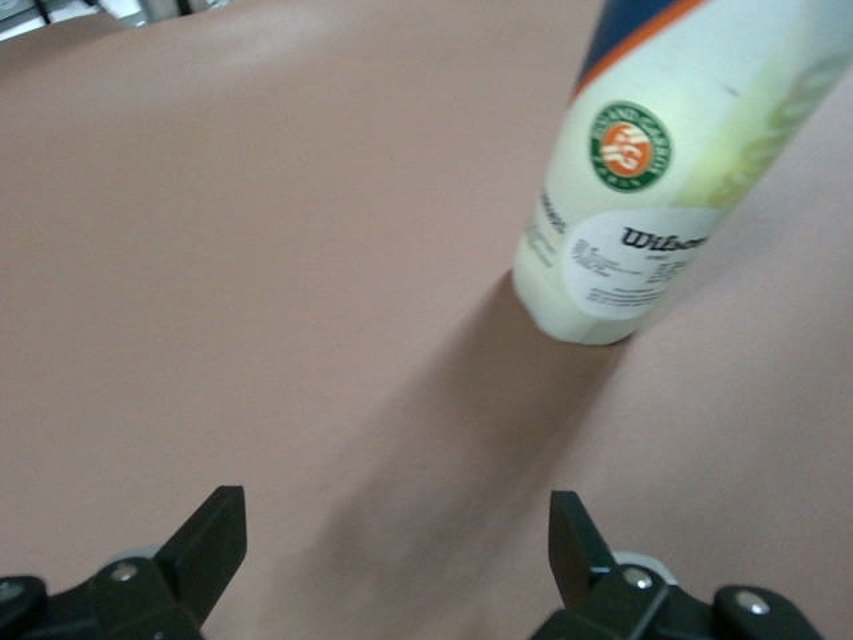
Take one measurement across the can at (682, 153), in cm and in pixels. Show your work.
Real span ≈ 6.9 cm
Edges: (581, 71), (739, 200)
Apparent span = √((739 - 581)² + (200 - 71)²) = 204 px
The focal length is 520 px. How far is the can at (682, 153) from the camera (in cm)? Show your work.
Distance from the camera = focal length × real span / apparent span = 520 × 6.9 / 204 = 17.6 cm
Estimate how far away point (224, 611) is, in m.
0.192
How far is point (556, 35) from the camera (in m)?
0.417
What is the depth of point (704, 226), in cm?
18.3
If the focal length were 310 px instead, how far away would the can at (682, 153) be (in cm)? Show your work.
Distance from the camera = focal length × real span / apparent span = 310 × 6.9 / 204 = 10.5 cm
